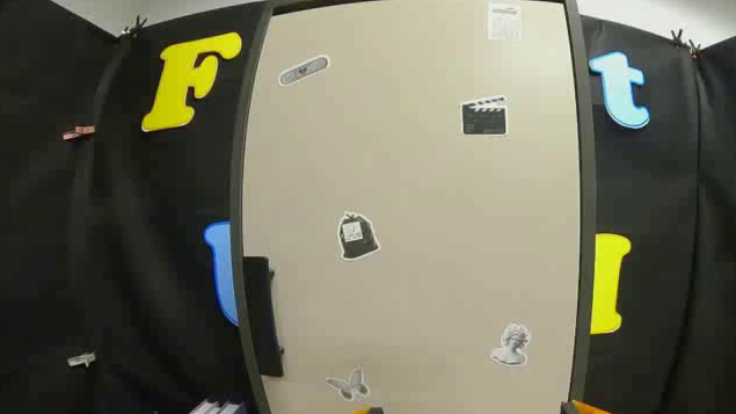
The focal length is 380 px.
- 700mm: is the shoe cabinet located at 587,200 farther than that from the camera?
- Nope.
- Out of the dark handle located at 263,316 and pixel 621,194, which one is the farther away?
- Pixel 621,194.
- Quick one: depth of the cabinet door located at 418,258?
- ~395mm.
- Distance of pixel 724,15 from the lens?
- ~856mm.
- How far is pixel 496,211 from me, looking through this camera?
- ~378mm.
- Let me know whether pixel 610,360 is farther from the camera than 2000mm.
- Nope.
